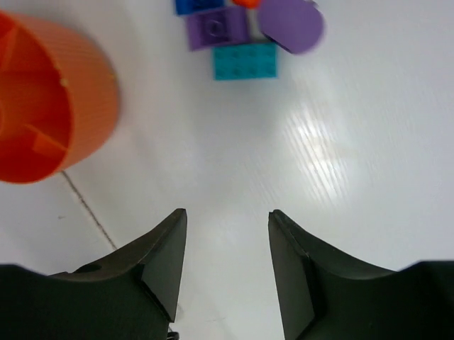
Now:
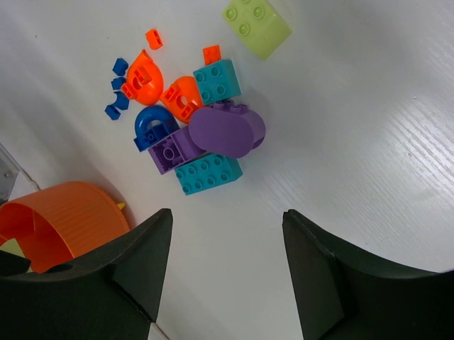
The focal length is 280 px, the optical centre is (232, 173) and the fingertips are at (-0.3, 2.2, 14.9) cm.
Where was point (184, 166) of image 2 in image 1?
[228, 47]
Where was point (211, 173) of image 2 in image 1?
[256, 63]
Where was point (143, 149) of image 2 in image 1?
[183, 13]
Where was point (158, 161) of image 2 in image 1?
[197, 32]
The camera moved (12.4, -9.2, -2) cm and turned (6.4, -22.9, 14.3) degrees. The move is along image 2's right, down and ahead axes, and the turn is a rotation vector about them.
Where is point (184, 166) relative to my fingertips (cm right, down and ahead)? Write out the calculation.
Match in image 1: (228, 47)
Lens distortion: small
With the camera's turn undone = (228, 47) rotated by (-6.4, 22.9, -14.3) degrees = (313, 68)
Disparity in x = 313 − 184 = 129 px
Pixels from centre = 313 − 232 = 81 px
Depth = (focal length × move right − pixels from centre × move ahead) ÷ disparity = (280 × 12.4 − 81 × (-2)) ÷ 129 = (3472 − (-162)) ÷ 129 = 3634 ÷ 129 = 28.2 cm
Right of the camera = (x − centre x) × depth ÷ focal length = (184 − 232) × 28.2 ÷ 280 = -4.8 cm
Down from the camera = (y − centre y) × depth ÷ focal length = (166 − 173) × 28.2 ÷ 280 = -0.7 cm
Offset = (right, down, depth) − fingertips = (-4.8, -0.7, 28.2) − (-0.3, 2.2, 14.9) = (-4.5, -2.9, 13.3) cm
Would the fingertips close on that exact spot? no
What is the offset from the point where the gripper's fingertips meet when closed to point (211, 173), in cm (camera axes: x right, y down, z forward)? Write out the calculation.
Match in image 1: (256, 63)
Lens distortion: small
With the camera's turn undone = (256, 63) rotated by (-6.4, 22.9, -14.3) degrees = (347, 72)
Disparity in x = 347 − 211 = 136 px
Pixels from centre = 347 − 232 = 115 px
Depth = (focal length × move right − pixels from centre × move ahead) ÷ disparity = (280 × 12.4 − 115 × (-2)) ÷ 136 = (3472 − (-230)) ÷ 136 = 3702 ÷ 136 = 27.2 cm
Right of the camera = (x − centre x) × depth ÷ focal length = (211 − 232) × 27.2 ÷ 280 = -2.0 cm
Down from the camera = (y − centre y) × depth ÷ focal length = (173 − 173) × 27.2 ÷ 280 = 0.0 cm
Offset = (right, down, depth) − fingertips = (-2.0, 0.0, 27.2) − (-0.3, 2.2, 14.9) = (-1.7, -2.2, 12.3) cm
Would the fingertips close on that exact spot? no
